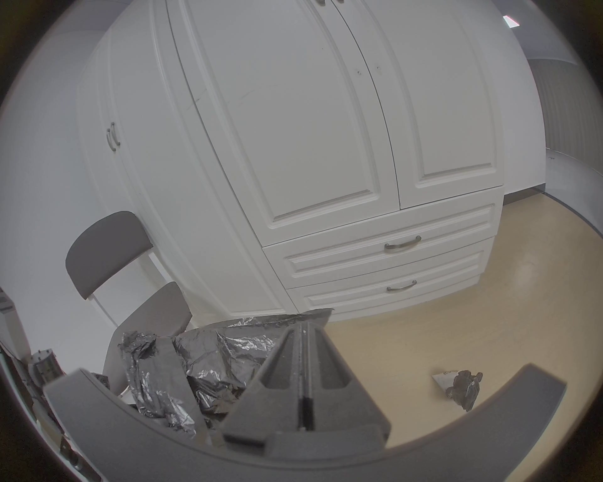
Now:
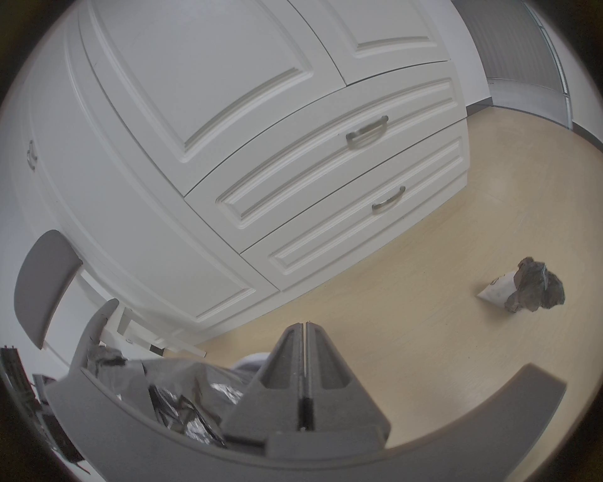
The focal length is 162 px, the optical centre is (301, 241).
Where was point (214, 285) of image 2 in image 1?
[257, 299]
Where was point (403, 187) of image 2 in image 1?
[415, 281]
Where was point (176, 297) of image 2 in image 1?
[225, 295]
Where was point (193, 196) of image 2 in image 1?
[269, 249]
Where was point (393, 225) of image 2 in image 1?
[399, 301]
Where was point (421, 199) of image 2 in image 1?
[428, 290]
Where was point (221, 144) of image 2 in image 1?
[300, 228]
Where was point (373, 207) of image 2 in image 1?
[387, 289]
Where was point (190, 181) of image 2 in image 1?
[270, 240]
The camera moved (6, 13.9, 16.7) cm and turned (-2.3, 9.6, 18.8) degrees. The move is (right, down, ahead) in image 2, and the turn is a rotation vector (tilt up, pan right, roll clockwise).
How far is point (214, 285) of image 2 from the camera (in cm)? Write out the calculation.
In image 1: (257, 299)
Lens distortion: too large to triangulate
Depth by eye ≈ 42.7 cm
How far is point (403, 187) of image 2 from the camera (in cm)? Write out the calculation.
In image 1: (415, 281)
Lens distortion: too large to triangulate
Depth by eye ≈ 37.4 cm
